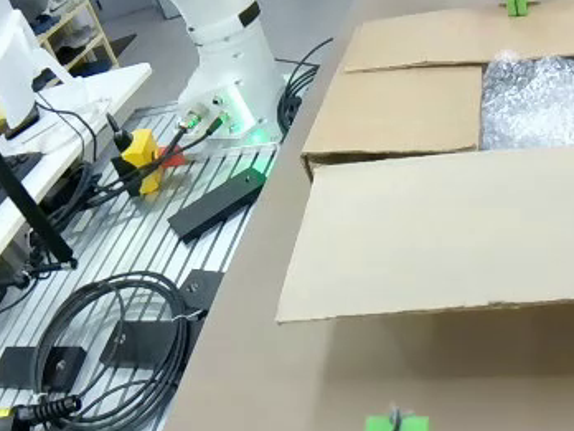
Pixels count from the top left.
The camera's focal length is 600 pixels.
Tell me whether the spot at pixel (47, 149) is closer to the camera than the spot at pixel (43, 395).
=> No.
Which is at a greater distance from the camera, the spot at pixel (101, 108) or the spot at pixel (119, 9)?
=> The spot at pixel (119, 9).
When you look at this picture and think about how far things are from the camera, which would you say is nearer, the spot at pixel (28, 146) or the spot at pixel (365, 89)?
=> The spot at pixel (365, 89).
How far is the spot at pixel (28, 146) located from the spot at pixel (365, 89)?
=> About 90.1 centimetres.
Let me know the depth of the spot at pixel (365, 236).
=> About 33.5 centimetres.
